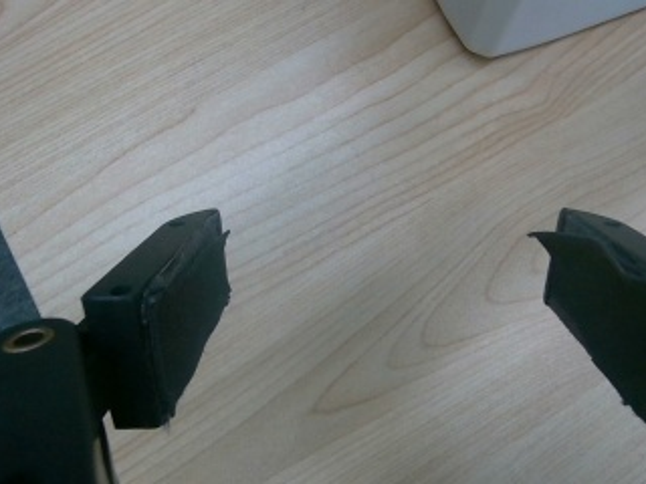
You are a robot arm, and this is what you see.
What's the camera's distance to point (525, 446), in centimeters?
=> approx. 15.3 cm
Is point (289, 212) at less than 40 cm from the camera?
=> yep
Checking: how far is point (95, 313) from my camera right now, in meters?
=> approx. 0.072 m
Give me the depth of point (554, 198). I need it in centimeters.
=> approx. 17.1 cm
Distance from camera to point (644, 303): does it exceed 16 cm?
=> nope
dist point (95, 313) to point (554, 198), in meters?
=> approx. 0.166 m
